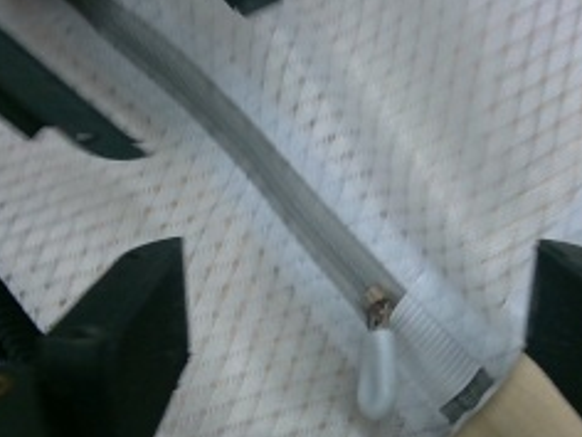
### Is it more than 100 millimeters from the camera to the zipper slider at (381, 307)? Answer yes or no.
yes

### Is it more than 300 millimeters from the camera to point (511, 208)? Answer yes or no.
no

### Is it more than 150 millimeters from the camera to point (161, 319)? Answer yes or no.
no

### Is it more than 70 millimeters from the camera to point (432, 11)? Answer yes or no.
yes

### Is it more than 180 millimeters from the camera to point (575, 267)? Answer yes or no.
no

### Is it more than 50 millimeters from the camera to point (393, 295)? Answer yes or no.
yes

